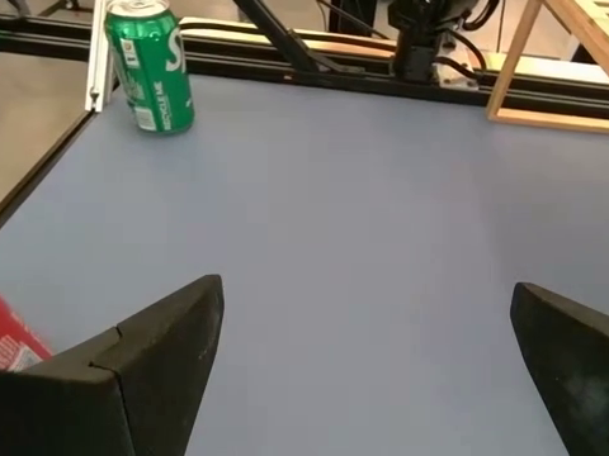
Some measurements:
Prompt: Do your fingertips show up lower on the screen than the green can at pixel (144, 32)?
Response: Yes.

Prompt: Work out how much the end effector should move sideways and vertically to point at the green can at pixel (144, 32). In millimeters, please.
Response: Left 178 mm, up 93 mm.

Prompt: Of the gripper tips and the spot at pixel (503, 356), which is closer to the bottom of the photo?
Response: The spot at pixel (503, 356).

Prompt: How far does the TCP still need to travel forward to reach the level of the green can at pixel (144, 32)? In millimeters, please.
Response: Roughly 301 mm.

